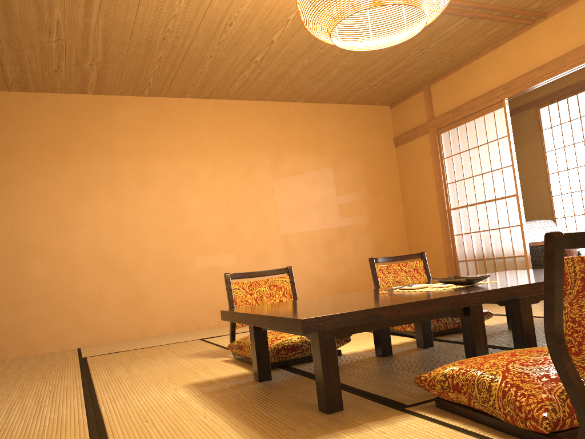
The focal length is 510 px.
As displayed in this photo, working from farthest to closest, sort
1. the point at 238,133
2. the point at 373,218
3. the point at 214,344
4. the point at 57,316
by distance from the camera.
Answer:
the point at 373,218 > the point at 238,133 > the point at 57,316 > the point at 214,344

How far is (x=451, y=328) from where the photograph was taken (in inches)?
128

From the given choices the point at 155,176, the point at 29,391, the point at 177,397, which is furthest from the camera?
the point at 155,176

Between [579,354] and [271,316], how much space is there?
41.2 inches

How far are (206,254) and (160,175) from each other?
956 millimetres

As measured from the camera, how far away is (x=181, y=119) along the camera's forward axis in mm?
5479

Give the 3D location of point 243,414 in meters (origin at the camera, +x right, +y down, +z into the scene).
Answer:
(-0.18, 0.70, 1.92)

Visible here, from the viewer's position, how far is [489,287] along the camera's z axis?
7.08ft

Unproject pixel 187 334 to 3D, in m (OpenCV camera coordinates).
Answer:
(-1.03, 1.03, 4.96)

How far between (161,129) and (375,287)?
118 inches

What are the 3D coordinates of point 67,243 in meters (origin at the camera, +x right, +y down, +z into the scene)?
(-2.17, 0.14, 4.88)

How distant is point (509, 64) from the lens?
4.85 meters

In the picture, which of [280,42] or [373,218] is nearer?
[280,42]

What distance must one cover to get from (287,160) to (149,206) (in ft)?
5.52

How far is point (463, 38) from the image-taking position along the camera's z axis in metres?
4.77

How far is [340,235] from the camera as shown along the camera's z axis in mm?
6102

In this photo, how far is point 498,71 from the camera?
4974 mm

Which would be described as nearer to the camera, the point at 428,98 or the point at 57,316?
the point at 57,316

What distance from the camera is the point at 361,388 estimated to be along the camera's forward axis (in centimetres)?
211

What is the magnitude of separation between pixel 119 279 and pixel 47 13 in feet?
8.19

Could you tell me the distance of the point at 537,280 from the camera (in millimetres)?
2211

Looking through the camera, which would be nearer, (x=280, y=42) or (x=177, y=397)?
(x=177, y=397)

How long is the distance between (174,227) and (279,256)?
3.98 ft
